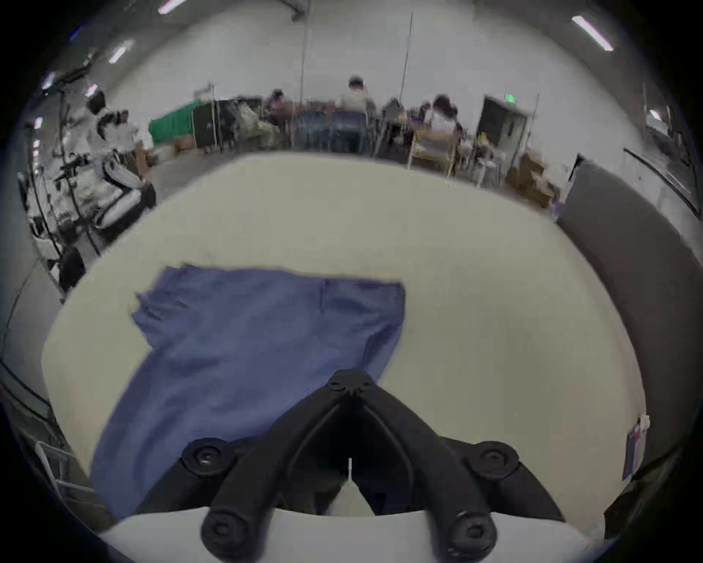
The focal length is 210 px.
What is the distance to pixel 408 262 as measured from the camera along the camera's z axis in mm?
383

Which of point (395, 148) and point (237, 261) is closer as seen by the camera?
point (237, 261)

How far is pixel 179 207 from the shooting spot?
1.677 feet

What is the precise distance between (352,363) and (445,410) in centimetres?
12.9

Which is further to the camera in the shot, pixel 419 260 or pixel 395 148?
pixel 395 148

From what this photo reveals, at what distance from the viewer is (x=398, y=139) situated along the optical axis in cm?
356.5

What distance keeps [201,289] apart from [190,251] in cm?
13.8

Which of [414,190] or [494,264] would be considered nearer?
[494,264]

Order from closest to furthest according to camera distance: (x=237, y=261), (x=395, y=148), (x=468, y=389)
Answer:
(x=468, y=389)
(x=237, y=261)
(x=395, y=148)

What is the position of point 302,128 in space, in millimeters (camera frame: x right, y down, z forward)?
(-704, -2230, 2424)

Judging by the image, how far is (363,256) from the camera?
15.14 inches

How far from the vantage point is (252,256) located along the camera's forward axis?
1.190ft

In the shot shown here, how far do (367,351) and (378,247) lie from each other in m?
0.23

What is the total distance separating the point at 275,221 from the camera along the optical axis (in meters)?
0.46

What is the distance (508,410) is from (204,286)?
1.652 ft

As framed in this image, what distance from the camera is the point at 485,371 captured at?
9.27 inches

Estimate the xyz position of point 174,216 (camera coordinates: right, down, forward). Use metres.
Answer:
(-0.549, -0.206, 0.471)

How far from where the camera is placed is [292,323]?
26.6 centimetres

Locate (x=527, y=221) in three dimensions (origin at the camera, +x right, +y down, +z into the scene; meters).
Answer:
(0.807, -0.279, 0.703)

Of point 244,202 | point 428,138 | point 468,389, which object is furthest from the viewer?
point 428,138

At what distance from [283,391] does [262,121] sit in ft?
13.34

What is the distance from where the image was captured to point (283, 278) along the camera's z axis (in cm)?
31.6

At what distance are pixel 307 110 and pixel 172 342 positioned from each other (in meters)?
3.16
